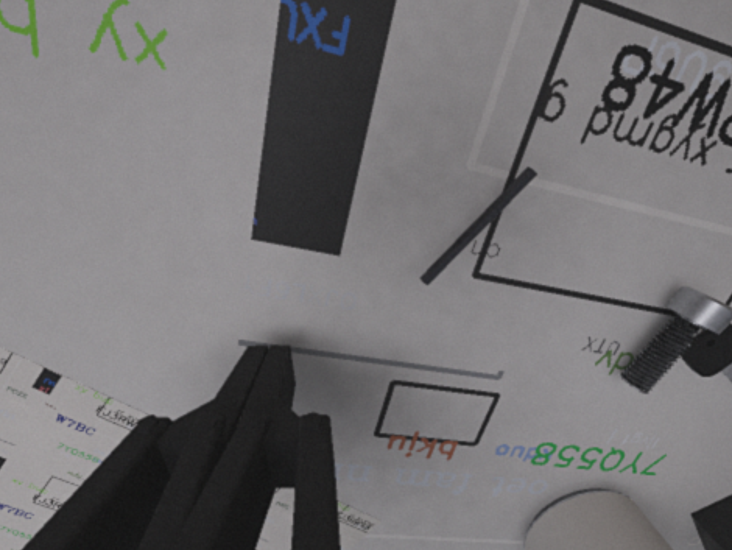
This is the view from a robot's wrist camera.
the key at 720,357 camera distance: 15.8 centimeters.
the bolt at 676,335 distance to camera: 13.9 centimeters.
point 410,430 observed depth: 16.2 centimeters.
range to point 321,30: 9.8 centimeters.
more remote of point 530,335 and point 729,444: Point 729,444.
